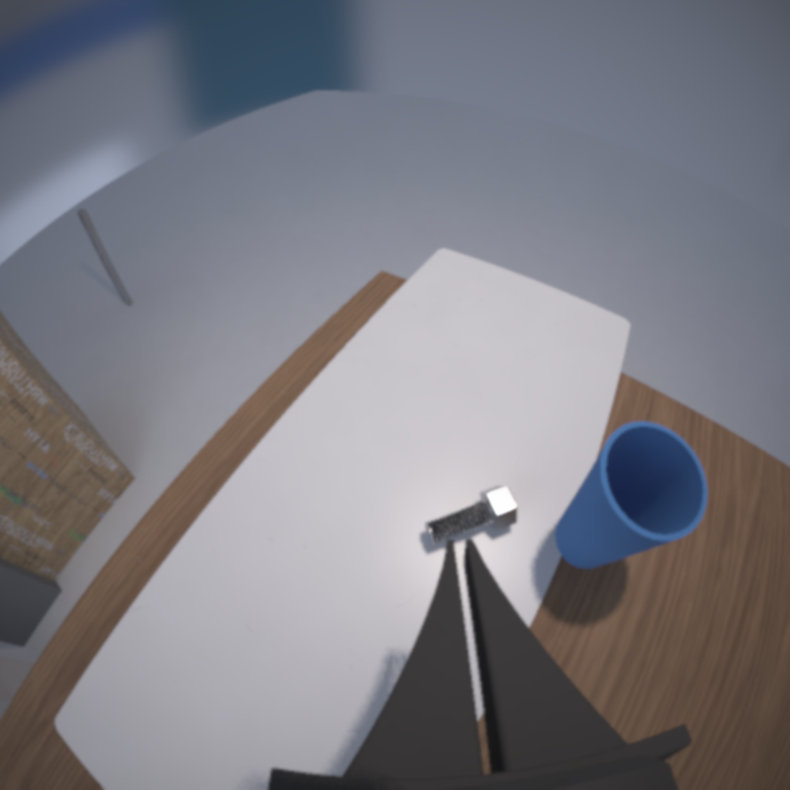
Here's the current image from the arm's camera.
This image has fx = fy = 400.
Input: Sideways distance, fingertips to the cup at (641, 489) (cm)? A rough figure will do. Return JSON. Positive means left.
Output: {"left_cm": -13}
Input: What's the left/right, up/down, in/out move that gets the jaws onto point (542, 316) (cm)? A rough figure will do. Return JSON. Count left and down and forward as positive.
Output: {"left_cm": -12, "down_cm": -2, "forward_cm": 27}
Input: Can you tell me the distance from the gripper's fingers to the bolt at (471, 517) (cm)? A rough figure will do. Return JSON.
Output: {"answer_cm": 11}
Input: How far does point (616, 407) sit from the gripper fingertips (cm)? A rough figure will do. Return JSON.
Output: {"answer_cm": 24}
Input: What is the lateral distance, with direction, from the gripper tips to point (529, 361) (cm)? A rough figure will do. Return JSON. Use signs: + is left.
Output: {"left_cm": -9}
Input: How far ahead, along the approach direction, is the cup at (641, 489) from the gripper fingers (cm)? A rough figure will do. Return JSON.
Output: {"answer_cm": 7}
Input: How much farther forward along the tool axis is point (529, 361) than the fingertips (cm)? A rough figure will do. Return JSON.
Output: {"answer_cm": 22}
